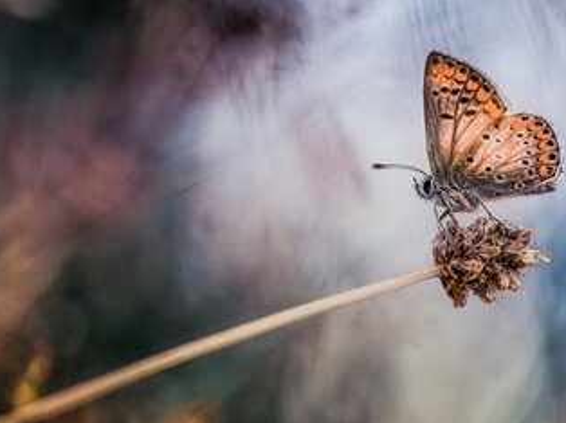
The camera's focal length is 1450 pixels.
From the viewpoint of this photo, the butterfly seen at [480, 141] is 7 inches away.
